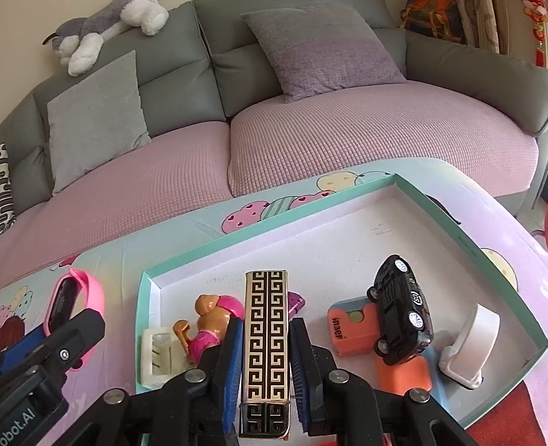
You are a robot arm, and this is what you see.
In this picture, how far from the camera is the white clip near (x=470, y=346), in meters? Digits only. 0.109
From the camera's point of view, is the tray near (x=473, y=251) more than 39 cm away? No.
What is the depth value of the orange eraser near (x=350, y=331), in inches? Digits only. 6.5
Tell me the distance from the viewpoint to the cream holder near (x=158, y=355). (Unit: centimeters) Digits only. 17.8
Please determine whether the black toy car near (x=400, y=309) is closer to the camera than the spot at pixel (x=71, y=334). No.
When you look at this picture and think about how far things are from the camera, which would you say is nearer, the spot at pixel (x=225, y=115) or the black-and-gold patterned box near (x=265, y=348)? black-and-gold patterned box near (x=265, y=348)
